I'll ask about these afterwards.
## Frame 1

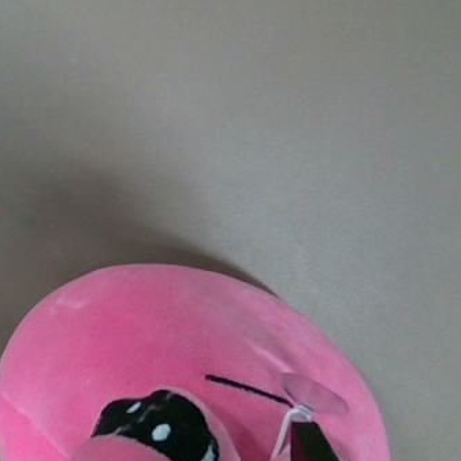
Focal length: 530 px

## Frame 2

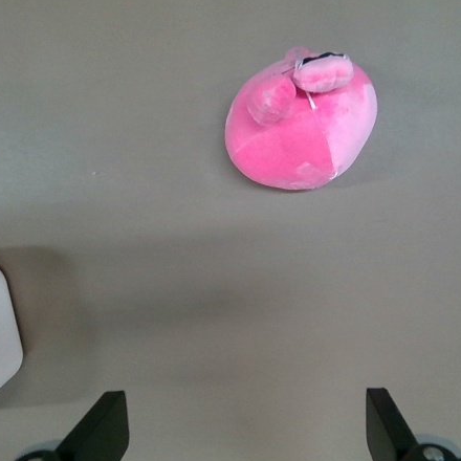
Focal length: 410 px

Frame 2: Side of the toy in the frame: right.
